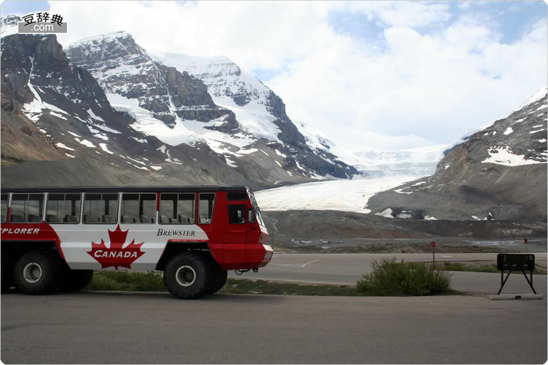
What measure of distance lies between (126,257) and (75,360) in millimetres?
7126

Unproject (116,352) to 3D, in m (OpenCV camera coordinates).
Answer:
(-2.37, 2.57, 8.32)

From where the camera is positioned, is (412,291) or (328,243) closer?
(412,291)

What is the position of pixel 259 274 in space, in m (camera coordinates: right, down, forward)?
(-0.75, 4.64, 27.75)

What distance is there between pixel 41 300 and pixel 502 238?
216 feet

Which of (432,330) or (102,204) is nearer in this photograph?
(432,330)

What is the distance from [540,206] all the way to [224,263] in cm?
7642

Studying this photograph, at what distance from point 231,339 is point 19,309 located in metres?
5.97

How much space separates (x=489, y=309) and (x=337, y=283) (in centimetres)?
1000

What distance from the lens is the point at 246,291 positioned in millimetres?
21594

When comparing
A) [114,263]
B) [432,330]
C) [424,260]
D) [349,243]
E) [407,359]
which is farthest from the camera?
[349,243]

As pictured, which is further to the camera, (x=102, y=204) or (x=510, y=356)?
(x=102, y=204)

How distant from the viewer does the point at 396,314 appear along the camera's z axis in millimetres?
12180

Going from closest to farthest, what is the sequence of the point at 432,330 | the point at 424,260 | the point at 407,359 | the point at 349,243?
the point at 407,359
the point at 432,330
the point at 424,260
the point at 349,243

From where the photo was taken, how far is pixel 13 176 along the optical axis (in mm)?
75938

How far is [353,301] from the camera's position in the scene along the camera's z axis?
15.1 meters

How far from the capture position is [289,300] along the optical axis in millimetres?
15617

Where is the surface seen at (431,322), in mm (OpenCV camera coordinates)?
(3162, 2819, 11078)

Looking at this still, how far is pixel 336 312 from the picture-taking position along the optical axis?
12.4 meters

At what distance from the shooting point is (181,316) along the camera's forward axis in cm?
1173

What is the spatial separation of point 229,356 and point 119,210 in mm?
8033

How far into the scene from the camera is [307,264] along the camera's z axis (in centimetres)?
3562

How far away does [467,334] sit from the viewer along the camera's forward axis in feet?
32.1
